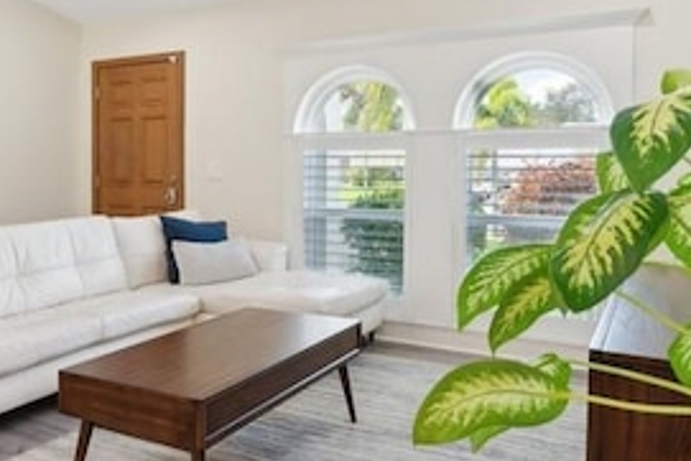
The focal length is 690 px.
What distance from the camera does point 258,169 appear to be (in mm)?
5172

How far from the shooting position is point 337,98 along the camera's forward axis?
199 inches

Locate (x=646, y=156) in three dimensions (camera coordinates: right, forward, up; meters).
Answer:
(0.35, 0.85, 0.09)

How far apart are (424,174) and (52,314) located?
98.3 inches

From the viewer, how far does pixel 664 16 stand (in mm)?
3939

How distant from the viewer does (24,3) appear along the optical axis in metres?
5.29

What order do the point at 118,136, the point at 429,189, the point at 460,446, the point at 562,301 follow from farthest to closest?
the point at 118,136, the point at 429,189, the point at 460,446, the point at 562,301

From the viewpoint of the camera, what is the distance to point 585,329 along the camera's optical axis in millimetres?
4422

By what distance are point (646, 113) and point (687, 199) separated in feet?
0.79

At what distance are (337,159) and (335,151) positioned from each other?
0.06m

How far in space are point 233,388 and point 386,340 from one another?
261cm

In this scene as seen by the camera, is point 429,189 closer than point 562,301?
No

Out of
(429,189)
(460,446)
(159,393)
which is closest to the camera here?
(159,393)

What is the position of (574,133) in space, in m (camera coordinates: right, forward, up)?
(1.34, 4.25, 0.60)

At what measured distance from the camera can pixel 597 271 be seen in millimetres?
910

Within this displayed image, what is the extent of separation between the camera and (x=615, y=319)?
198 centimetres

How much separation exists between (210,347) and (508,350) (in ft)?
7.31

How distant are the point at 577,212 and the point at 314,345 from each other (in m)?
2.05

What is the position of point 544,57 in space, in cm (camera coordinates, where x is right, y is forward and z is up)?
(120, 430, 108)

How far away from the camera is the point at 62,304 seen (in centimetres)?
376

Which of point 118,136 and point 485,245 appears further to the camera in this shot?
point 118,136

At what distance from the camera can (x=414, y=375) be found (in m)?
4.11
